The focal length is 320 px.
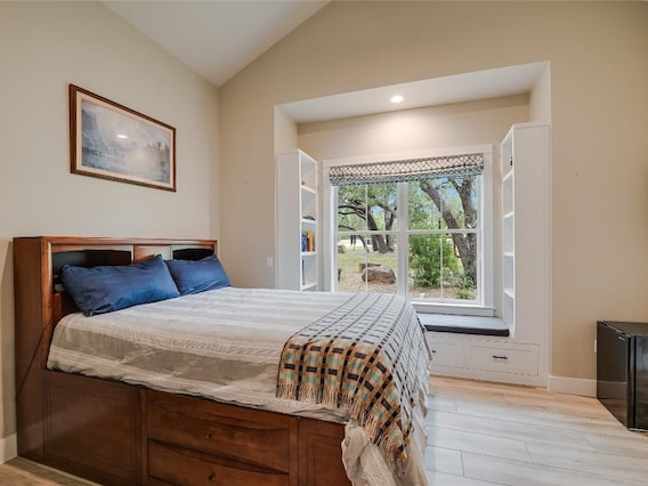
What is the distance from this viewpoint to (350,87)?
3209 millimetres

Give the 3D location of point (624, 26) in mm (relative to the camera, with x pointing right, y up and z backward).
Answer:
(2389, 1714, -2499)

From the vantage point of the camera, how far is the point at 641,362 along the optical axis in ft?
6.78

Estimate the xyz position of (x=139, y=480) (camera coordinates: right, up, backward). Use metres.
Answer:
(-0.91, -1.18, -1.60)

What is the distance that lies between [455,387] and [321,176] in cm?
270

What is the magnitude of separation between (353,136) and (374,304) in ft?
7.89

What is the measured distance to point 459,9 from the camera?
287cm

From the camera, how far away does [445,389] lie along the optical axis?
2703 mm

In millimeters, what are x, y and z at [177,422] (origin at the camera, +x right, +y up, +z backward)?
(-692, -852, -1531)

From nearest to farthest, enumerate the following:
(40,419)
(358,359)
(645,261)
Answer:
(358,359) → (40,419) → (645,261)

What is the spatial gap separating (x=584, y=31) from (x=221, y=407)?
12.3 ft

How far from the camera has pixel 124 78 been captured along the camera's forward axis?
2.68m

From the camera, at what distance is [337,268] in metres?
4.06

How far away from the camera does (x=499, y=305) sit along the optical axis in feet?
11.0

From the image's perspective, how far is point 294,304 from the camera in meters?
2.25

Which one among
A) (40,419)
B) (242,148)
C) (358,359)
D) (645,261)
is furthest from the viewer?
(242,148)

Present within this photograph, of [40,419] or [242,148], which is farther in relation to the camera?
[242,148]

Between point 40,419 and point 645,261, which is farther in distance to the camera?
point 645,261

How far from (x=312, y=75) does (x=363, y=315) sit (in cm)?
269

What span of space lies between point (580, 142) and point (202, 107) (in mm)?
3622

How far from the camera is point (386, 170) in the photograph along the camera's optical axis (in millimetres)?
3657

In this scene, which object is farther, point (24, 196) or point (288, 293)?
point (288, 293)

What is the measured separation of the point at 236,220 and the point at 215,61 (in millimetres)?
1696
